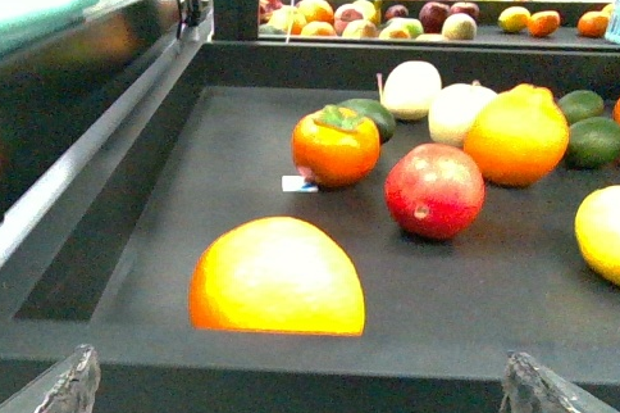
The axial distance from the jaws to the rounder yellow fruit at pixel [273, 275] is 131 mm.
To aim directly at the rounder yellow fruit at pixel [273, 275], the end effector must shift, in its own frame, down.
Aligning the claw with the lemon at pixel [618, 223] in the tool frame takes 252 mm to the right and 90 mm down.
